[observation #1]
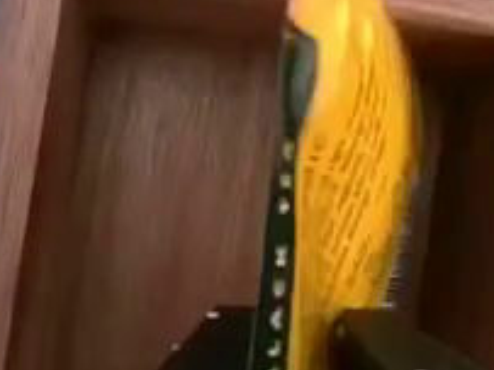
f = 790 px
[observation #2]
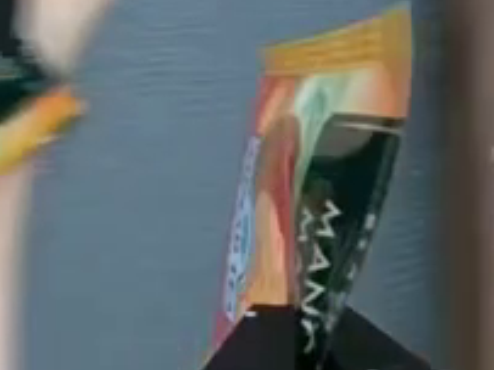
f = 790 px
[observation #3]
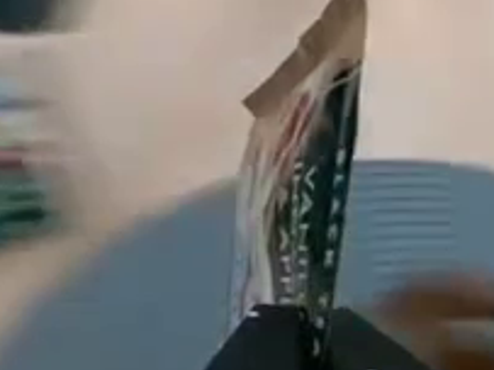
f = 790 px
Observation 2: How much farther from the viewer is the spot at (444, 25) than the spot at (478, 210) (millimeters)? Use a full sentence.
Measured from the camera, the spot at (444, 25) sits behind the spot at (478, 210) by 50 mm.
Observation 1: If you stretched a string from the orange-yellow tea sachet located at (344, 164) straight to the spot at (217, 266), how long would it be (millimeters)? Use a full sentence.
The Euclidean distance from the orange-yellow tea sachet located at (344, 164) to the spot at (217, 266) measures 60 mm.
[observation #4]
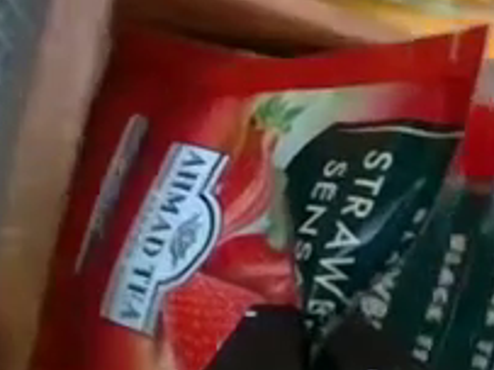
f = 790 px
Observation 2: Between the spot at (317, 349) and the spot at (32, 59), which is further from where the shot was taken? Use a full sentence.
Measured from the camera, the farther of the spot at (32, 59) and the spot at (317, 349) is the spot at (32, 59).
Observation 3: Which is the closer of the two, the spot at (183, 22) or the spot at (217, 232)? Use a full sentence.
Of the spot at (183, 22) and the spot at (217, 232), the one in front from the camera's view is the spot at (217, 232).
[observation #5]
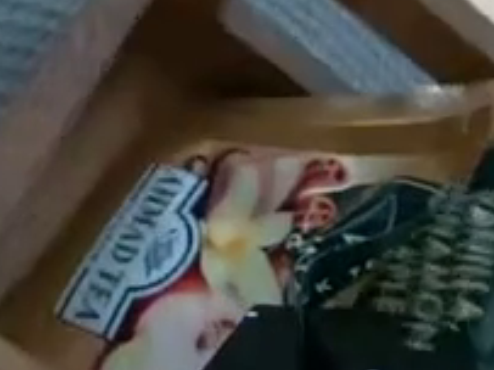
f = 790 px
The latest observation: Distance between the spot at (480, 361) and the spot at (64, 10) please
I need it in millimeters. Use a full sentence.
The segment joining the spot at (480, 361) and the spot at (64, 10) has a length of 115 mm.
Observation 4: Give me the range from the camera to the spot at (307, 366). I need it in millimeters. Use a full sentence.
As far as I can tell, the spot at (307, 366) is 87 mm from the camera.
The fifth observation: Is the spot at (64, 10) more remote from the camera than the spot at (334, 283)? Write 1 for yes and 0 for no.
1
